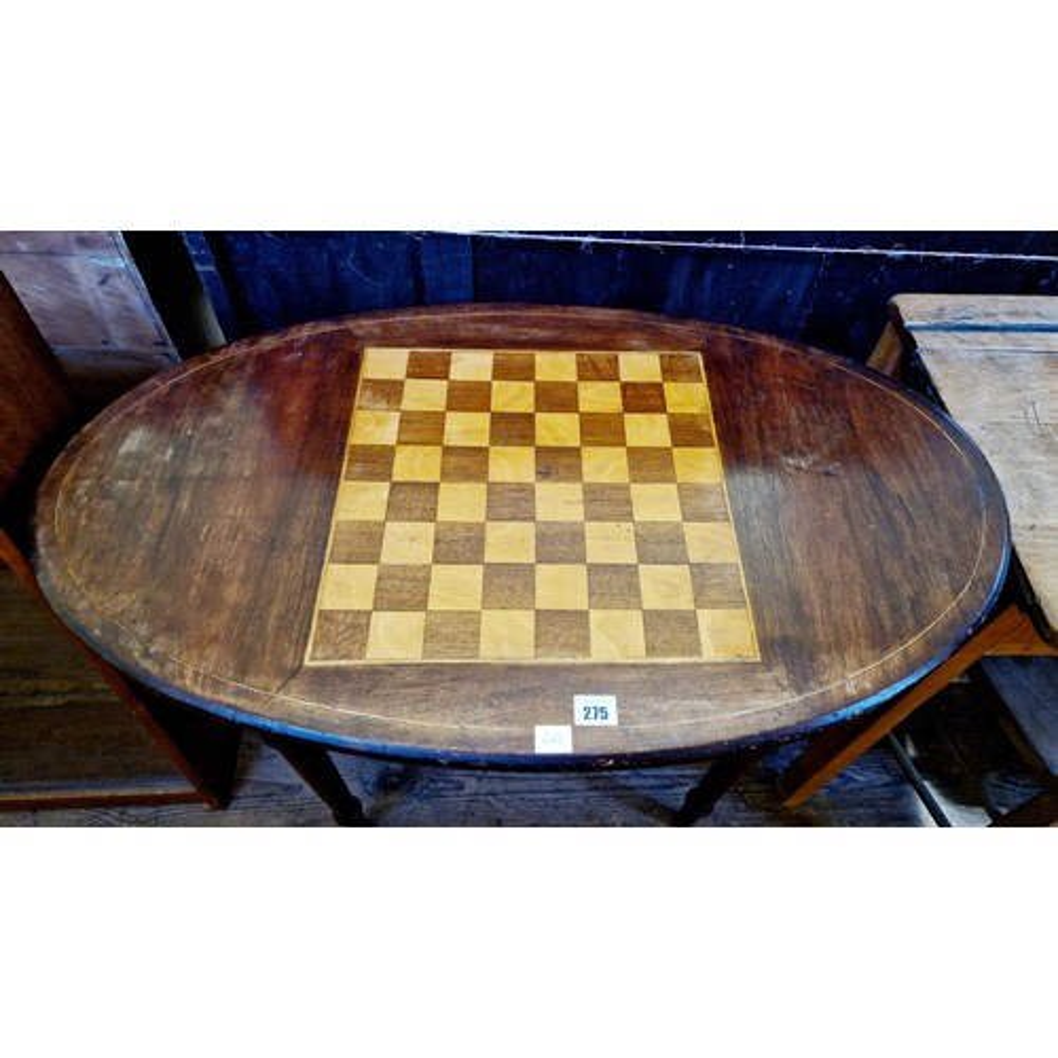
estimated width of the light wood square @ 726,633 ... 4.2 cm.
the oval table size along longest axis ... 81.8 cm.
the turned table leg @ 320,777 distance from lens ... 91.1 cm.
